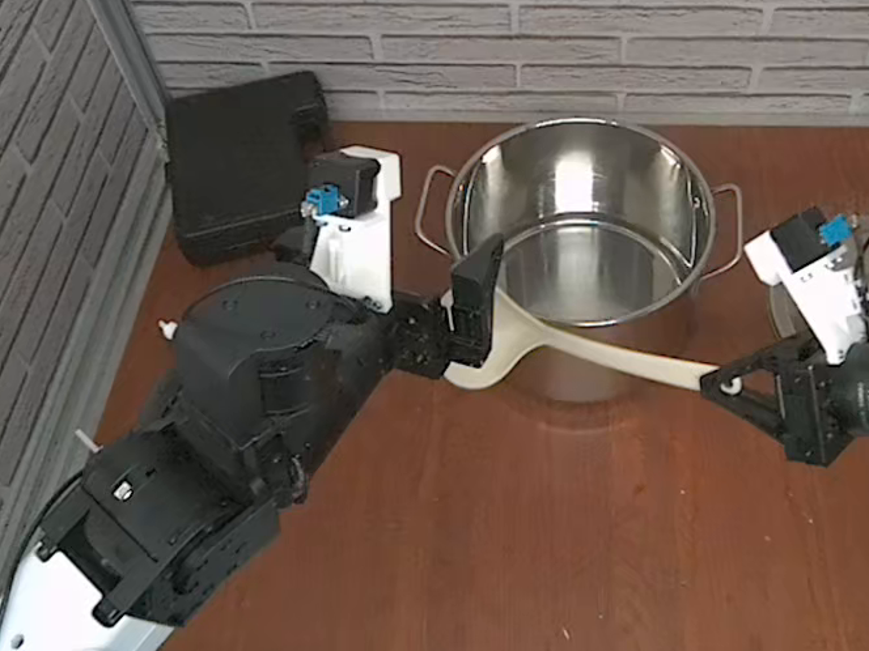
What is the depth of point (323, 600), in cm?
85.2
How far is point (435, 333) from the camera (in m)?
0.556
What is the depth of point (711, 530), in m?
0.902
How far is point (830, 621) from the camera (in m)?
0.843
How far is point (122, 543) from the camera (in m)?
0.437
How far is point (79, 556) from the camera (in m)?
0.437
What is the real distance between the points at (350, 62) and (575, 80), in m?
0.286
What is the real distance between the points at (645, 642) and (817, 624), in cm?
15.4
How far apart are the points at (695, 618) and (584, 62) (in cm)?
65.8
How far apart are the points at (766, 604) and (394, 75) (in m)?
0.764
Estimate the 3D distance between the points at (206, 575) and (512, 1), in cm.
81.7
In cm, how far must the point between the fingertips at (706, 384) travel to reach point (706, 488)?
30.8
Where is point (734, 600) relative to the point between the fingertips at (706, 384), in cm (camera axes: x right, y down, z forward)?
5.5, 23.0, 20.1
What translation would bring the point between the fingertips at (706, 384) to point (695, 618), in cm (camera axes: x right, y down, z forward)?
1.9, 24.4, 19.4
